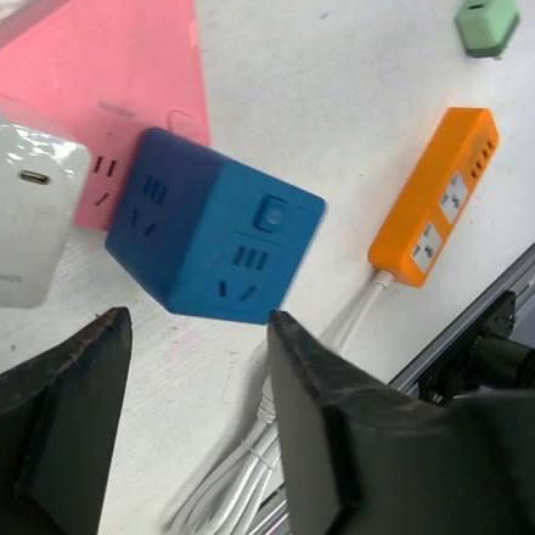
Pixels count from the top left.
The horizontal direction the white charger must move in the image to reach the pink triangular socket block at x=100, y=55 is right.
With respect to the blue cube socket, the white charger is positioned to the left in the frame.
In this shot, the vertical image direction of the blue cube socket with respect to the pink triangular socket block at x=100, y=55 is down.
Sliding the white charger over to the pink triangular socket block at x=100, y=55 would move it in the image in this vertical direction: up.
